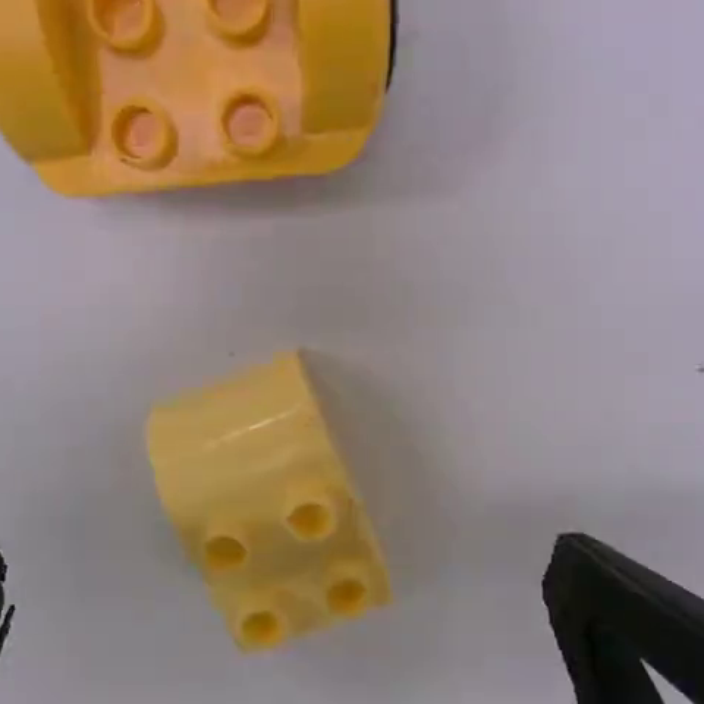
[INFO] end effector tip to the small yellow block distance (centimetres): 1
